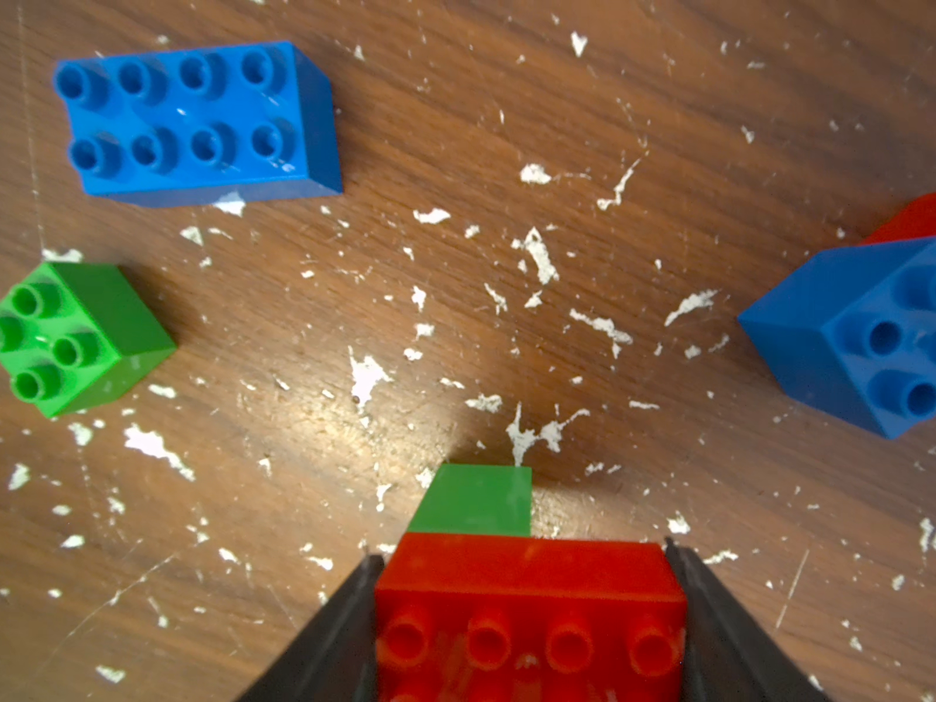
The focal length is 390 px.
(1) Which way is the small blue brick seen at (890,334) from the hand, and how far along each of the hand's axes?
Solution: Move the gripper 8.1 centimetres right, 5.3 centimetres up and 1.7 centimetres forward.
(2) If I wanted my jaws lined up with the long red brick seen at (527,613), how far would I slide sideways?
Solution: Roughly 0.2 centimetres right.
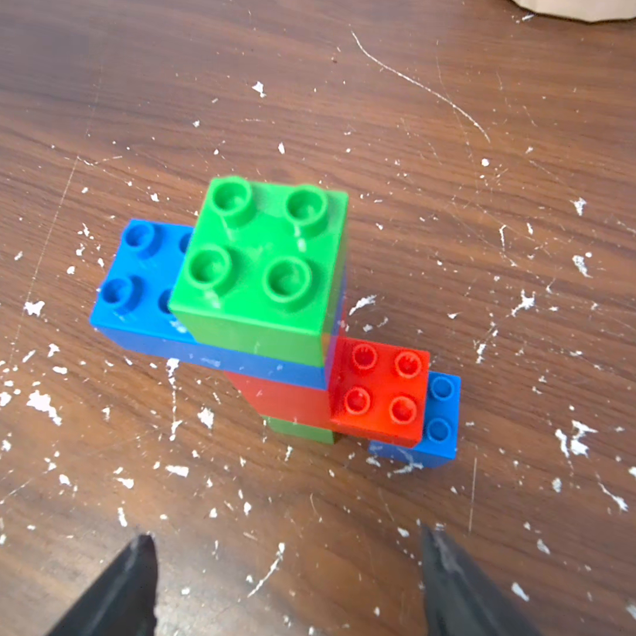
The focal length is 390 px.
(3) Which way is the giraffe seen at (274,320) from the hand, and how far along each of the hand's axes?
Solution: Move the gripper 0.1 centimetres left, 5.7 centimetres up and 0.5 centimetres forward.
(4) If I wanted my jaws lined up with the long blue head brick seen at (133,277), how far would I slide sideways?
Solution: Roughly 3.8 centimetres left.
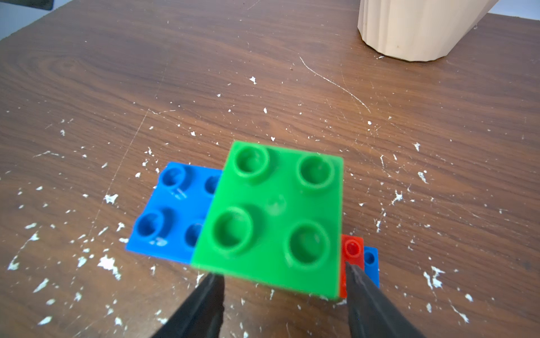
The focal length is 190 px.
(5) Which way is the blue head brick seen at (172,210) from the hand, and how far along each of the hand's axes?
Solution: Move the gripper 3.8 centimetres left, 4.6 centimetres up and 0.9 centimetres back.
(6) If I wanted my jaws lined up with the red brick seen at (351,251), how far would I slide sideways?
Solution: Roughly 4.2 centimetres right.
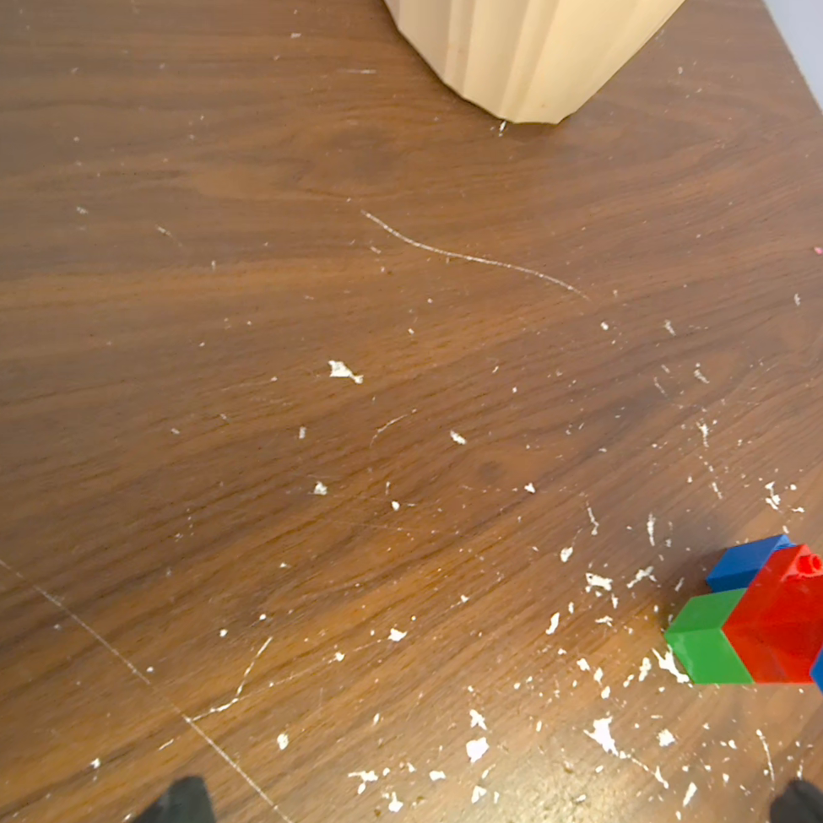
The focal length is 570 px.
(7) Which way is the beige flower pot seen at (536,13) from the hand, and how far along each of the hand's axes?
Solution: Move the gripper 2.5 centimetres right, 14.6 centimetres up and 28.7 centimetres forward.
